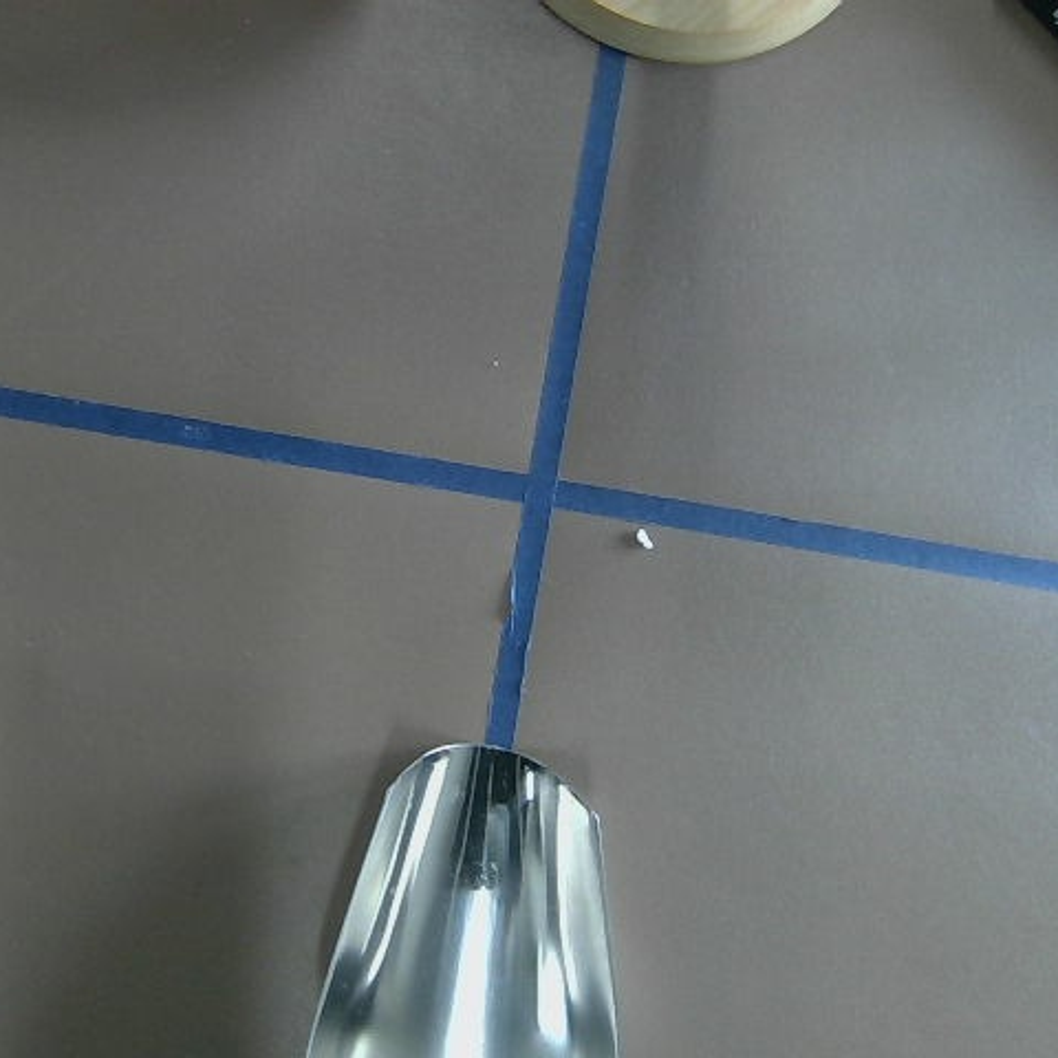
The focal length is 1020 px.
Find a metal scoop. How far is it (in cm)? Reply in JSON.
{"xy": [474, 937], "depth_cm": 32.4}
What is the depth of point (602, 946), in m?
0.336
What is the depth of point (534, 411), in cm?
35.3
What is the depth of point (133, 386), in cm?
34.7
